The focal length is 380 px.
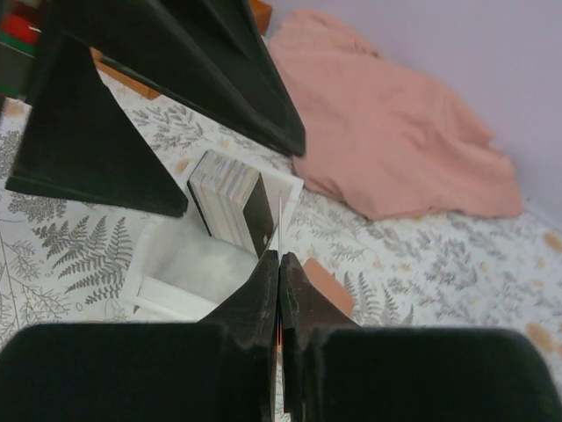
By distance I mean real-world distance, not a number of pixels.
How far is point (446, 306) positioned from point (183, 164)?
0.380m

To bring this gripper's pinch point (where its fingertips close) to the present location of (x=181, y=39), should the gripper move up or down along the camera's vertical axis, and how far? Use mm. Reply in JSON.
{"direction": "up", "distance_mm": 62}

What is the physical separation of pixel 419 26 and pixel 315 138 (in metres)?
0.277

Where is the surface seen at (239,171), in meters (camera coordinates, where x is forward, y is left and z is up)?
(0.404, 0.044, 0.041)

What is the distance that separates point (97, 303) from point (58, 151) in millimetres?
239

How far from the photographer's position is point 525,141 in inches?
24.03

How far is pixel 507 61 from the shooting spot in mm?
563

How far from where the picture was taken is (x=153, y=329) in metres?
0.034

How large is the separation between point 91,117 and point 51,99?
0.017m

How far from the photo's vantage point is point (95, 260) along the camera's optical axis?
15.20 inches

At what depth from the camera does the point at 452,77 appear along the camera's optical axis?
0.621m

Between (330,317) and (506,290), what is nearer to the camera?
(330,317)

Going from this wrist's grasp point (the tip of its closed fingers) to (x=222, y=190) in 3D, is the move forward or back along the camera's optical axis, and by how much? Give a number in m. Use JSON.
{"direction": "forward", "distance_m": 0.235}

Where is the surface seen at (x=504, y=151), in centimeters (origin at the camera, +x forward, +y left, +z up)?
(63.8, -37.8, 10.0)

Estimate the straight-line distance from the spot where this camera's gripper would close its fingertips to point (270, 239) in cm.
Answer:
30.0

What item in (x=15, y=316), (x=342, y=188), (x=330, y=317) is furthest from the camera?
(x=342, y=188)

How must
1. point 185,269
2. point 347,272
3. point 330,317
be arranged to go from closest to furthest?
point 330,317 → point 185,269 → point 347,272

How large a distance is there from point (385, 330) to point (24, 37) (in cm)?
11.1

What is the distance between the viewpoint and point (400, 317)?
443mm

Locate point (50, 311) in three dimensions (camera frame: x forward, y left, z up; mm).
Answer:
(345, 212, -92)

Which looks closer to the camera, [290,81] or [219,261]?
[219,261]

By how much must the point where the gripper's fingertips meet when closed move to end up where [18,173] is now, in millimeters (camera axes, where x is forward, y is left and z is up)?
(9, 109, 36)

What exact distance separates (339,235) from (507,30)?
38.6 cm

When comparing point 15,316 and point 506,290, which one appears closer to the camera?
point 15,316

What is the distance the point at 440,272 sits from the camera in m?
0.502

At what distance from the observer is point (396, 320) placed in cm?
43.9

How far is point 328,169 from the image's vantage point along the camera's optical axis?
0.497 m
